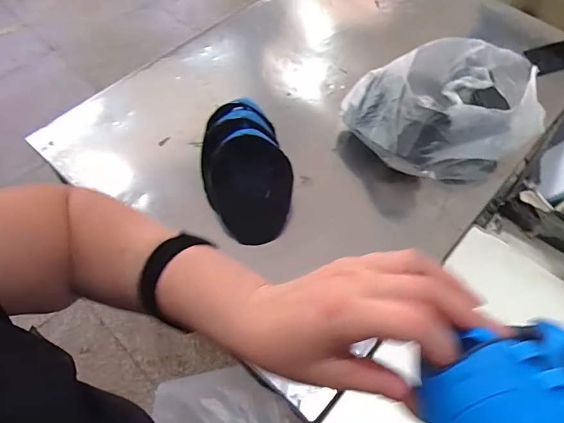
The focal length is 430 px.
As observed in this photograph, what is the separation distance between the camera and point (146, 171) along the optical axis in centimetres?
92.5

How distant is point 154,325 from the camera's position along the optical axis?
1.445 metres

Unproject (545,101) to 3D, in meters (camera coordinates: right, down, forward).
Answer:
(0.617, -0.258, 1.011)

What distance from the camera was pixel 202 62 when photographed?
1049mm

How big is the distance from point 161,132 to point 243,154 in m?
0.239

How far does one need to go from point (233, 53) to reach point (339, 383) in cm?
94.5

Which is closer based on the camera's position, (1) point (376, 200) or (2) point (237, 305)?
(2) point (237, 305)

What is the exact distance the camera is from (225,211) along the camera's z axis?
81.6cm

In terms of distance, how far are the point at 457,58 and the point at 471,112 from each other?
7.88 inches

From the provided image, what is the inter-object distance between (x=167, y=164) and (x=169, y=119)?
9.4 centimetres

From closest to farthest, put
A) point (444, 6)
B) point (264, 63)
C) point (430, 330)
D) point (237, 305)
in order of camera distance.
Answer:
point (430, 330) < point (237, 305) < point (264, 63) < point (444, 6)

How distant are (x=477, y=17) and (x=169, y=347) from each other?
1366mm

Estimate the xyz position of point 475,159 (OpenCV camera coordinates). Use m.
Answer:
(0.353, -0.096, 0.789)

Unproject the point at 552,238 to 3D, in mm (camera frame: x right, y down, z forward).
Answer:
(483, 49, 770)

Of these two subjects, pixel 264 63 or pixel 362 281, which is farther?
pixel 264 63

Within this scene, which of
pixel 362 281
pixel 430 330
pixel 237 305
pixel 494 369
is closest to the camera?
pixel 494 369

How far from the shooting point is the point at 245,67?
3.365 feet

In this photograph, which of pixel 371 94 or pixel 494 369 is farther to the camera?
pixel 371 94

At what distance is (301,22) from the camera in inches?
40.89

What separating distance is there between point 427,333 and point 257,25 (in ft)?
3.259

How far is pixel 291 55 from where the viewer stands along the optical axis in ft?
3.397

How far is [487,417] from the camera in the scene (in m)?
0.192

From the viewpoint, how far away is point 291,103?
99.3 cm
